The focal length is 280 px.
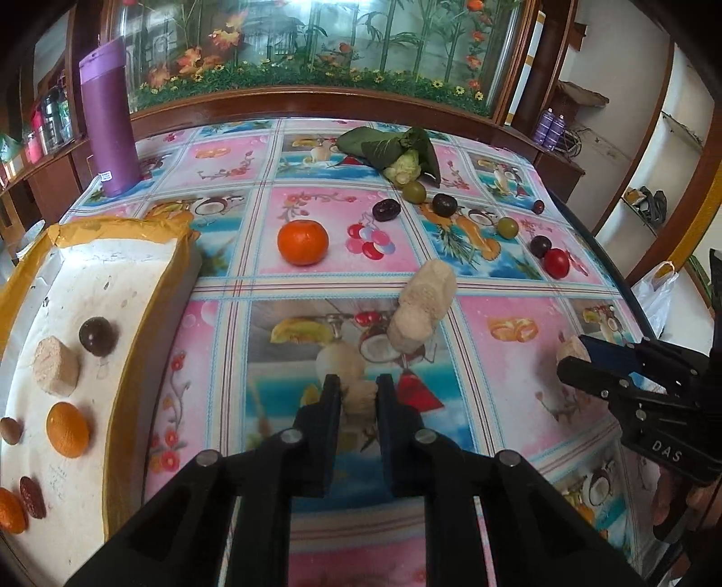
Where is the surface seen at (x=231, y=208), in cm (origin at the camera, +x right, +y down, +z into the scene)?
(-11.7, -9.6, 22.8)

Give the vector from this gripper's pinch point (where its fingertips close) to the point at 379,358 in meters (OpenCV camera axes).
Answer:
(0.014, -0.007, 0.028)

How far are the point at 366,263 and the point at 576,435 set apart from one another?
20.8 centimetres

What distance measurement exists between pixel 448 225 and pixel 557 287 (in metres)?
0.133

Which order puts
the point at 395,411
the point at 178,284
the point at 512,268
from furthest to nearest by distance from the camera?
the point at 512,268 > the point at 178,284 > the point at 395,411

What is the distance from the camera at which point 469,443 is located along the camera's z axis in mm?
134

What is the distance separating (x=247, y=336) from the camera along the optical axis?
0.507ft

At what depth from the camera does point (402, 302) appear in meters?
0.167

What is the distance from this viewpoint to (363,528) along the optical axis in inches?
4.00

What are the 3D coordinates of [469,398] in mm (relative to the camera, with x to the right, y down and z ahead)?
(68, 52, 151)

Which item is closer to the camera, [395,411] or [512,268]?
[395,411]

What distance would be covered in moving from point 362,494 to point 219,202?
0.870 feet

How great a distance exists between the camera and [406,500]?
112mm

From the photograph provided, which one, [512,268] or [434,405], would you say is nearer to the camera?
[434,405]

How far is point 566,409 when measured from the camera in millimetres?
152

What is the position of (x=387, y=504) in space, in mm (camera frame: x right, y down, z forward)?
(15, 94, 110)

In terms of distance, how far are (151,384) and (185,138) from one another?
1.343 feet

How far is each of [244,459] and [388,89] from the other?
4.144 ft

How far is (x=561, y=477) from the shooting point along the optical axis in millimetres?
120

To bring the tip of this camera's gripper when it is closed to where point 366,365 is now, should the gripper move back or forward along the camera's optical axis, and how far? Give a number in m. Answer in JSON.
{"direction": "forward", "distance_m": 0.025}

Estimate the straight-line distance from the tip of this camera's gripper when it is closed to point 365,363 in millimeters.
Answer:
26

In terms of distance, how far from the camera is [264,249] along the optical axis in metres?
0.200

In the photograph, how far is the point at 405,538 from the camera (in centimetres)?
10.0

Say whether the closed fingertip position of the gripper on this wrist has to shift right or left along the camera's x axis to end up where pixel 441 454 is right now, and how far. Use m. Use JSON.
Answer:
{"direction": "right", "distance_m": 0.023}

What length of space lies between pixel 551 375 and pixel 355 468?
157 mm

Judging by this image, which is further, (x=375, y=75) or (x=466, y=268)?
(x=375, y=75)

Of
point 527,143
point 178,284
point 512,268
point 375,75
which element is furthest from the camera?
point 527,143
